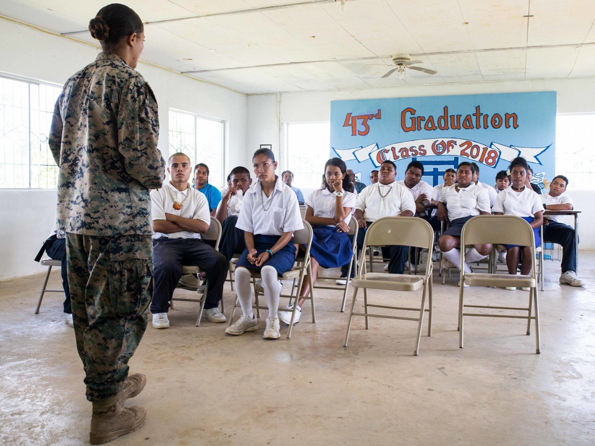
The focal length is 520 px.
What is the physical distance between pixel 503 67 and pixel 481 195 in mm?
3535

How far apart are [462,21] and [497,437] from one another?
525 cm

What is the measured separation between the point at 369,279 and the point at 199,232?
143cm

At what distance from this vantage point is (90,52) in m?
7.00

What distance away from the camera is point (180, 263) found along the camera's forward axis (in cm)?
394

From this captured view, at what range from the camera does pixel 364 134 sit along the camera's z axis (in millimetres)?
10367

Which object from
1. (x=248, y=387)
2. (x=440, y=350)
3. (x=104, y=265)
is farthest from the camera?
(x=440, y=350)

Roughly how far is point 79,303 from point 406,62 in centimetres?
694

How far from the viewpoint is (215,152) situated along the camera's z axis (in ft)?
34.1

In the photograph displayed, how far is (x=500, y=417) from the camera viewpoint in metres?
2.33

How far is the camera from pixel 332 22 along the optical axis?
20.1 ft

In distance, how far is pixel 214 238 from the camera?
429 cm

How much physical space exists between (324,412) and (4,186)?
17.2 ft

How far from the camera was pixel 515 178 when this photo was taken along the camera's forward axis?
6004 millimetres

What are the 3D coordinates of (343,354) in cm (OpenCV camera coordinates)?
(29, 82, 326)

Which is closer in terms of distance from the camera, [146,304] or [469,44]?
[146,304]

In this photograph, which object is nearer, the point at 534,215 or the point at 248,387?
the point at 248,387

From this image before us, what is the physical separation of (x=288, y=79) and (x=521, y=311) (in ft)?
21.1

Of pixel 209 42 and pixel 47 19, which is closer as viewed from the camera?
pixel 47 19

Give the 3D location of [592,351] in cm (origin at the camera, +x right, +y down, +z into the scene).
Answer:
(189, 82, 333)

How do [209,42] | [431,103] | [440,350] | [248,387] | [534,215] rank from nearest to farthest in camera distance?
[248,387]
[440,350]
[534,215]
[209,42]
[431,103]

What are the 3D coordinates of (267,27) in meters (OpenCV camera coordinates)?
(-0.36, -2.40, 6.39)

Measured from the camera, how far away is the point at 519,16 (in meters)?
5.92
